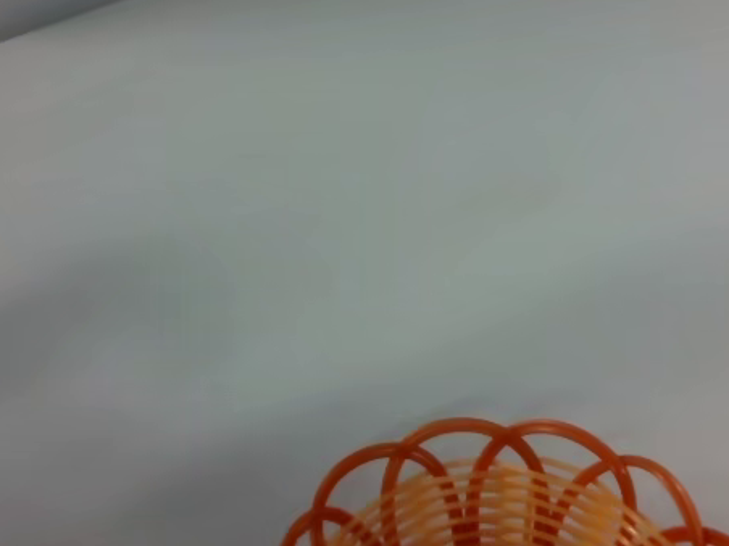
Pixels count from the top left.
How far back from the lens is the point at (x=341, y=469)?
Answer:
The point at (x=341, y=469) sits about 269 mm away.
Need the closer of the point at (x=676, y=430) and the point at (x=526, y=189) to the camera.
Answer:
The point at (x=676, y=430) is closest.
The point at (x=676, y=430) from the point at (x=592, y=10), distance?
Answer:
Straight line: 278 mm.
